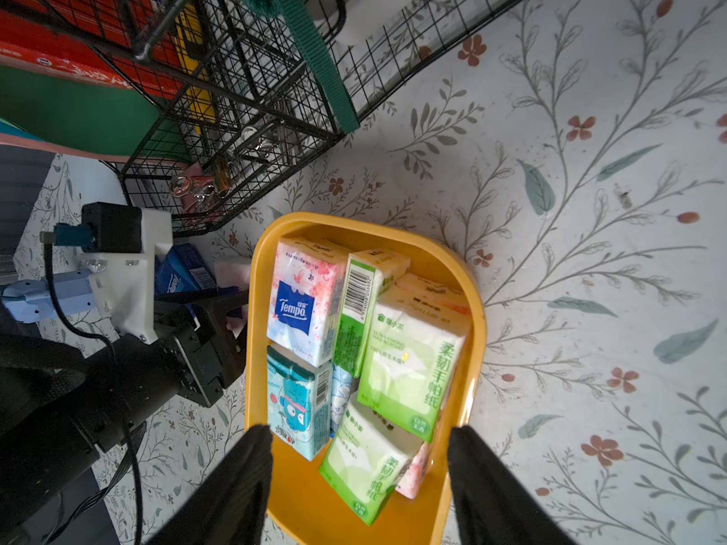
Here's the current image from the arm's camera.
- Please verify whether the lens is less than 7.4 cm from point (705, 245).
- no
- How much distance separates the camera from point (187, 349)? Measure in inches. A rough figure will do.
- I'd estimate 9 in.
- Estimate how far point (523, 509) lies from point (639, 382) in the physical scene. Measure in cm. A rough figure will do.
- Around 18 cm, point to point.
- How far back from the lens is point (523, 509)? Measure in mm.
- Close to 63 mm.
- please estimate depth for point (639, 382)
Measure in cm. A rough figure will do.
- About 19 cm from the camera.
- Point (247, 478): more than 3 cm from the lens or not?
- yes
